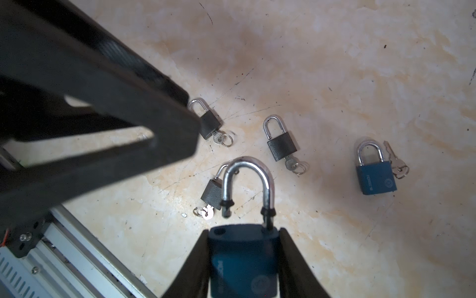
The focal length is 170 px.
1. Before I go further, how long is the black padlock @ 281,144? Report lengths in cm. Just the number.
6
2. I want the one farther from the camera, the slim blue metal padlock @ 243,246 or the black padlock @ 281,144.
black padlock
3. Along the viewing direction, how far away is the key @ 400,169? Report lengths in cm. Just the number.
21
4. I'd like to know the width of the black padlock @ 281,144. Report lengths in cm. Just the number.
3
